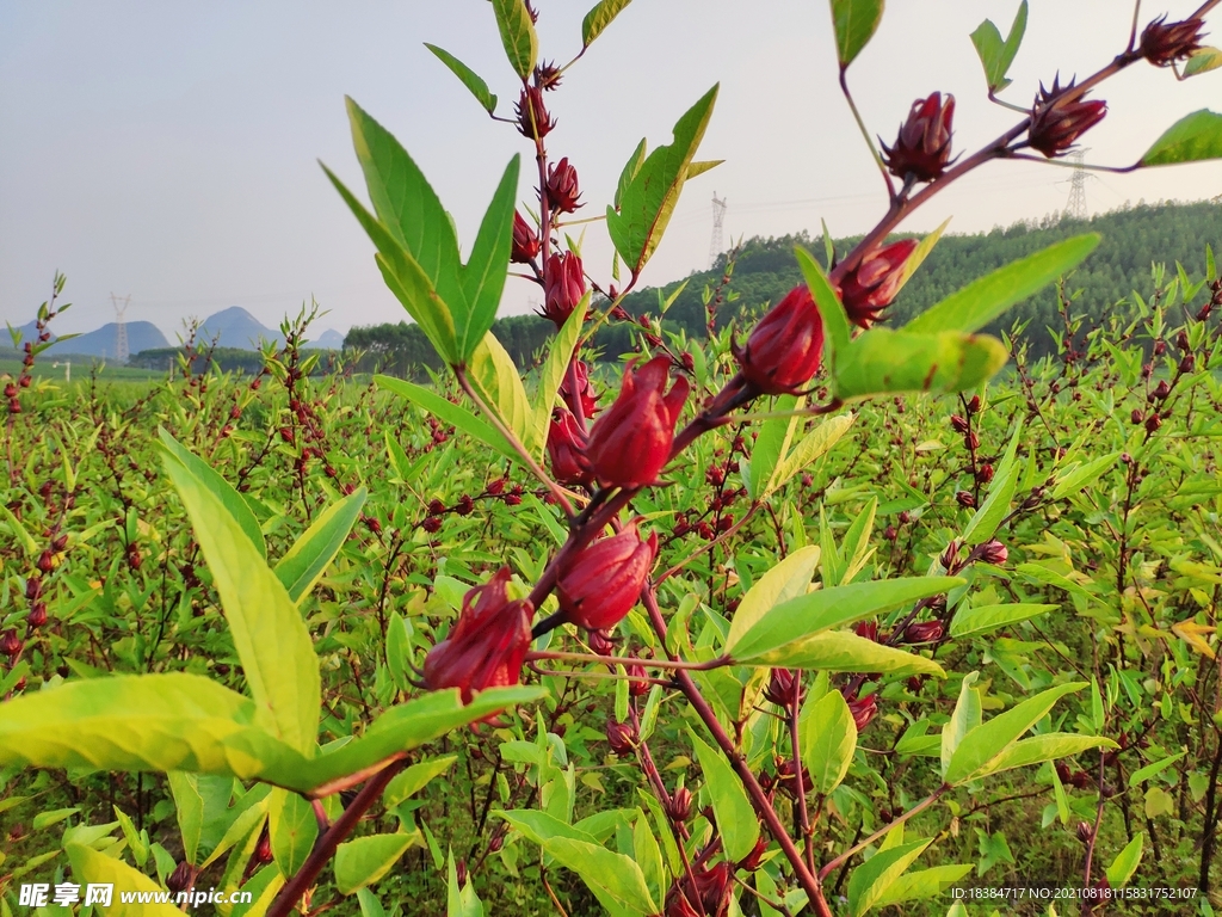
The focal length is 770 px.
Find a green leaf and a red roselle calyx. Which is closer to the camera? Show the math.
Green leaf: pixel (255, 619), depth ~ 21.2 cm
Red roselle calyx: pixel (637, 426), depth ~ 25.8 cm
Compare the depths: 21.2 < 25.8
Closer to the camera: green leaf
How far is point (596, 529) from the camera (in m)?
0.269
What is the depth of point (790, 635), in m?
0.262
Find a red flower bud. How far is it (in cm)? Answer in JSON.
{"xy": [482, 641], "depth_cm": 25.6}
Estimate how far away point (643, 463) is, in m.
0.257
